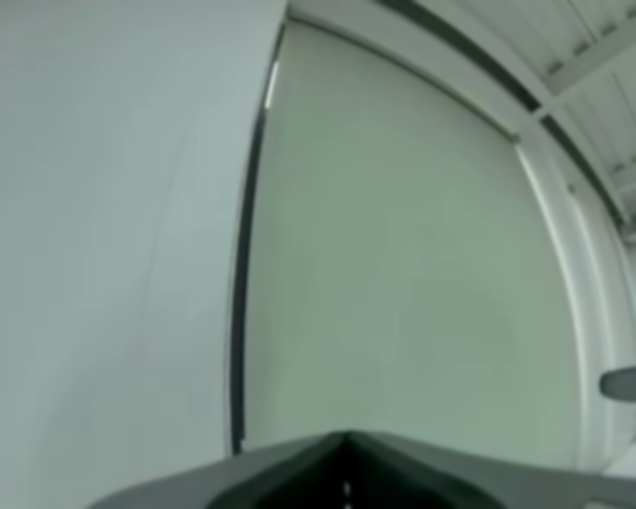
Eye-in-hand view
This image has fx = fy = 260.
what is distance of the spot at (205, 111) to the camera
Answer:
Approx. 18.0 inches.
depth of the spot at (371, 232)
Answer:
Approx. 25.4 inches.
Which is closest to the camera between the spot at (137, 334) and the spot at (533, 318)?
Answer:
The spot at (137, 334).
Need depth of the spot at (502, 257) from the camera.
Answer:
Approx. 35.0 inches.
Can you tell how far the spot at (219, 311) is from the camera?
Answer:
Approx. 12.7 inches.
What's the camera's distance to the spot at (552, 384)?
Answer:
Approx. 30.2 inches.
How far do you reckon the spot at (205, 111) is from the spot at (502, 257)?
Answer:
Approx. 41.5 inches.
